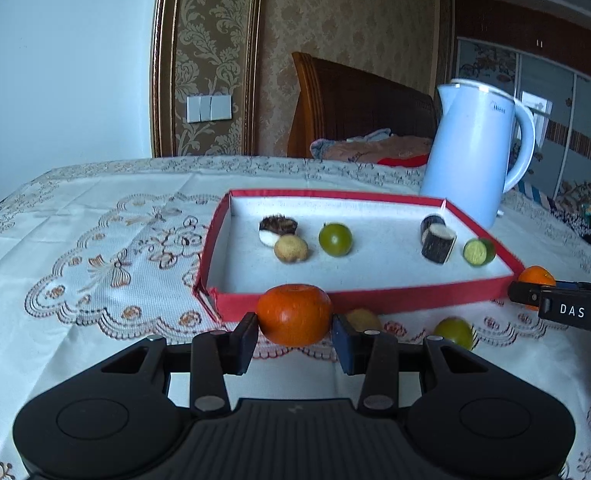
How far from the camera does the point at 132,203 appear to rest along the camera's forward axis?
38.3 cm

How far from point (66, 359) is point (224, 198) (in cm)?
24.0

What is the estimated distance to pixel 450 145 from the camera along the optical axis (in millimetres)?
392

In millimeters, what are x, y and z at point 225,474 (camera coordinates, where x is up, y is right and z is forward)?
(-41, -12, 37)

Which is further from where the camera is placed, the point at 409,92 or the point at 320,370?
the point at 409,92

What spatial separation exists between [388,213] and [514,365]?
0.846 ft

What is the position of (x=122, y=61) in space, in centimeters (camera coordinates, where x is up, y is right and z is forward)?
(55.6, -53.0, 63.9)

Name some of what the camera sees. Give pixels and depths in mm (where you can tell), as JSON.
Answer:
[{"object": "dark cane chunk", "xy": [438, 243], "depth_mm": 282}, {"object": "red tray", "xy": [375, 298], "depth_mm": 204}, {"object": "lace tablecloth", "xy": [105, 270]}, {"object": "green fruit", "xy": [453, 331], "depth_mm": 173}, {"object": "wooden chair", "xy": [347, 109], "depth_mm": 1326}, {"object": "brown fruit", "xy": [290, 248], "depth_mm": 265}]

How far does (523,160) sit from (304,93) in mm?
960

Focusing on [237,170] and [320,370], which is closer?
[320,370]

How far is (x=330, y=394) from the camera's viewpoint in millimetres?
160

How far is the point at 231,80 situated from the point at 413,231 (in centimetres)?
88.3

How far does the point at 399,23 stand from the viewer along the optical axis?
1.564m

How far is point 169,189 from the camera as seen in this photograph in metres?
0.438

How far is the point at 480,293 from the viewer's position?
229 millimetres

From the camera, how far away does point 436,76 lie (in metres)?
2.218

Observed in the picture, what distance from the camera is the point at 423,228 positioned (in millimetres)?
321

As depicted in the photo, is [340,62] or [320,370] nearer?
[320,370]
